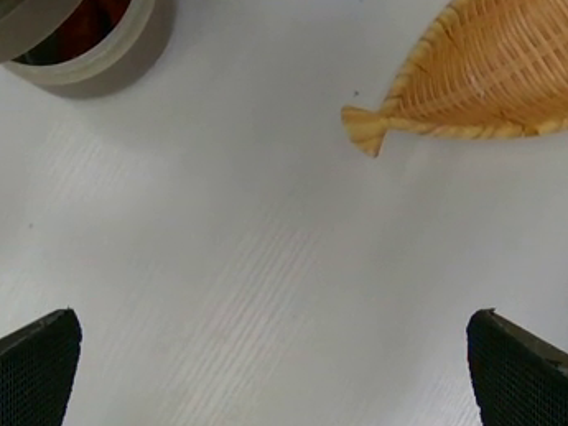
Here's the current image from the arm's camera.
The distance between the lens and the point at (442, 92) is 14.0 inches.
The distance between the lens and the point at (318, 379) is 14.3 inches.
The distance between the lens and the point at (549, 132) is 13.0 inches.
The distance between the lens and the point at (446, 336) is 14.0 inches.
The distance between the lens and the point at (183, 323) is 15.1 inches.
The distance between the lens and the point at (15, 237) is 16.2 inches.
